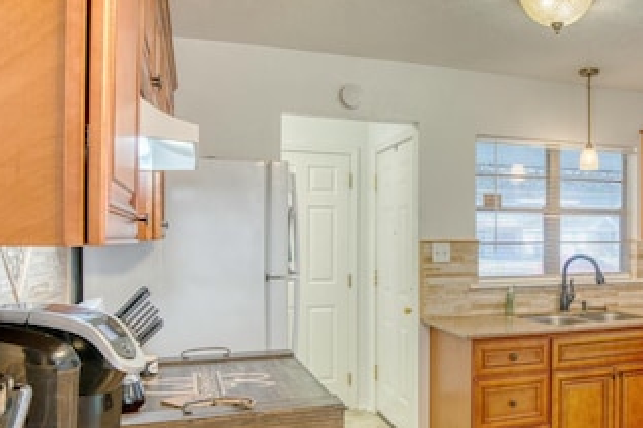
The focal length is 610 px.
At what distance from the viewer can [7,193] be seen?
0.73 metres

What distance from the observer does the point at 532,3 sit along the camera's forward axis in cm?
227

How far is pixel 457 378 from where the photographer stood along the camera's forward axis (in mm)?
3162

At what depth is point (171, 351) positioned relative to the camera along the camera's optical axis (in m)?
2.62

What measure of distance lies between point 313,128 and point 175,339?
2.43m

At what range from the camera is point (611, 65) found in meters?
3.38

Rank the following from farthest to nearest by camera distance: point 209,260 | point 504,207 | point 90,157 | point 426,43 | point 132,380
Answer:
point 504,207, point 426,43, point 209,260, point 132,380, point 90,157

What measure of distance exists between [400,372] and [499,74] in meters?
2.06

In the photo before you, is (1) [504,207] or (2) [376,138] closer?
(1) [504,207]

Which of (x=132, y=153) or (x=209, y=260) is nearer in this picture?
(x=132, y=153)

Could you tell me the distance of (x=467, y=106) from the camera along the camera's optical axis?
370 cm

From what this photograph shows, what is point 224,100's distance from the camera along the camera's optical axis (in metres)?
3.39

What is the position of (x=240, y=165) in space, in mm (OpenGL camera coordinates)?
(-327, 207, -2781)

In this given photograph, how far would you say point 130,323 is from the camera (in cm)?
202

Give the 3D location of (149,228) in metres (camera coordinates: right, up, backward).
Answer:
(-0.47, -0.05, -1.87)

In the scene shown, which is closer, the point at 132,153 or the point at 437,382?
the point at 132,153

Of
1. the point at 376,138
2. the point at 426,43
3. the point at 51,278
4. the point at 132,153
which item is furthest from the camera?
the point at 376,138

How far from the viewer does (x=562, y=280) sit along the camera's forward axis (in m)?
3.71

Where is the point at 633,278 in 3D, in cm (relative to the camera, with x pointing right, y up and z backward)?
(219, -45, -390)

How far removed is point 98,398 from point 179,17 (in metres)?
2.19

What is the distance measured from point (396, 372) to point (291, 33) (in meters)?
2.31

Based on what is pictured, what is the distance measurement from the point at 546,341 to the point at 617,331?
1.57 ft

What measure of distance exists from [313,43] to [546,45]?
4.06 ft
